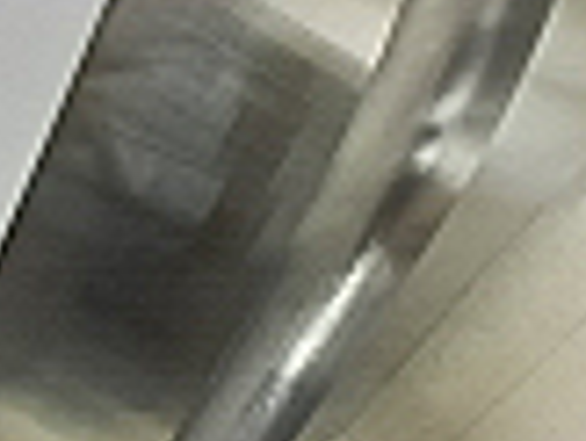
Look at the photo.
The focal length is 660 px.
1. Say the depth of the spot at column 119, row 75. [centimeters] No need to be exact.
Looks like 15cm.
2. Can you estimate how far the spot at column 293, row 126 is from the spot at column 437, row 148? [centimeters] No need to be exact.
~8cm
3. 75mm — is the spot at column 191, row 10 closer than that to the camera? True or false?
False.
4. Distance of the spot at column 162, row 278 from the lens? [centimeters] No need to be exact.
It's roughly 23cm from the lens.
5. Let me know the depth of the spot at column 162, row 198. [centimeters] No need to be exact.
Estimated at 20cm.
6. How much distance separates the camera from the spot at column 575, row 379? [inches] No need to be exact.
32in.
